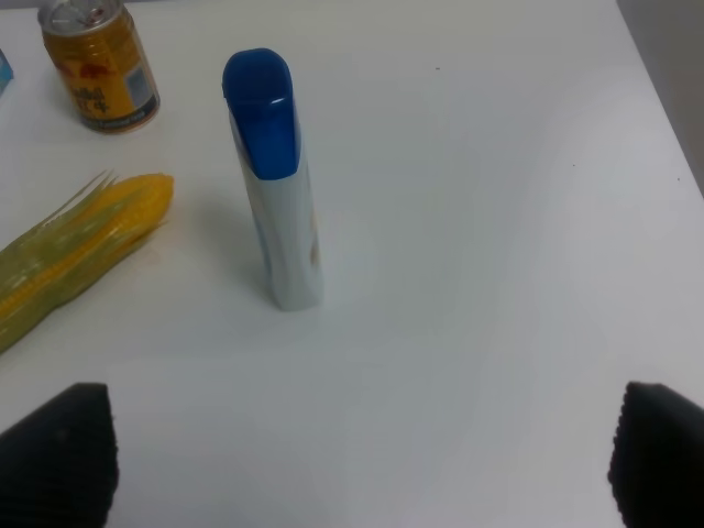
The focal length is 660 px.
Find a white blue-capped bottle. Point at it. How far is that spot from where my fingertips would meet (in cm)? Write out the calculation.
Where the fingertips would meet: at (375, 438), depth ≈ 12.0 cm
White blue-capped bottle: at (273, 182), depth ≈ 32.7 cm
Ahead = object depth - fingertip depth = 32.7 - 12.0 = 20.7 cm
Right of the fingertips ≈ -4.2 cm
Down from the fingertips ≈ -7.3 cm
Straight-line distance = √(ahead² + right² + down²) = √(20.7² + (-4.2)² + (-7.3)²) = 22.3 cm
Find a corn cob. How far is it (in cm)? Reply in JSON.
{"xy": [76, 257], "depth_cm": 42.1}
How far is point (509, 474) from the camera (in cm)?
36.3
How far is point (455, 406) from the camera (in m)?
0.388
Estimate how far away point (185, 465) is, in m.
0.372
